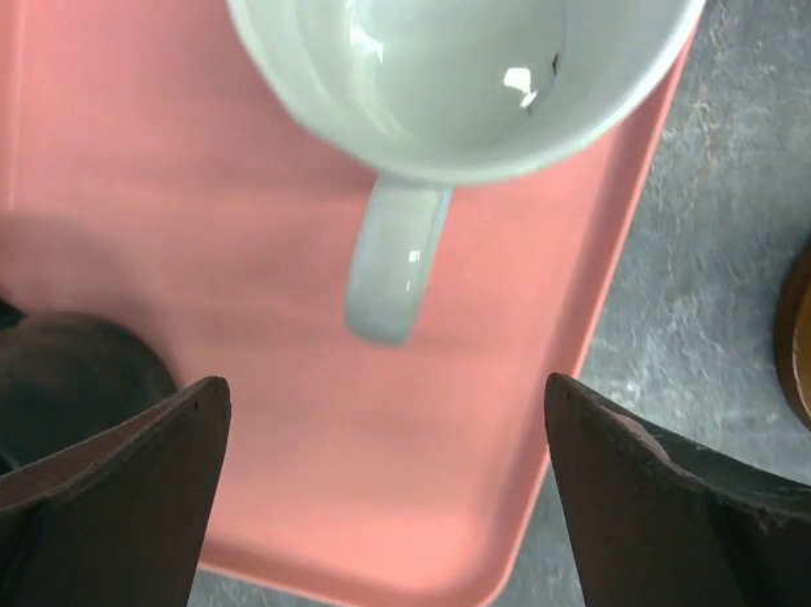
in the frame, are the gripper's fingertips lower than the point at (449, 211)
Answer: yes
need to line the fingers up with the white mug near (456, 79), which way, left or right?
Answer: right
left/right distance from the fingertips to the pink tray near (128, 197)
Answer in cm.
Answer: 9.2 cm left
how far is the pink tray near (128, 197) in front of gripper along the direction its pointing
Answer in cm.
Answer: 8.3 cm
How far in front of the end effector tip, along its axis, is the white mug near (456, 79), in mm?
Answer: 96 mm
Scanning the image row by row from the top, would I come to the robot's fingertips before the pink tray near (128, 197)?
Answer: no
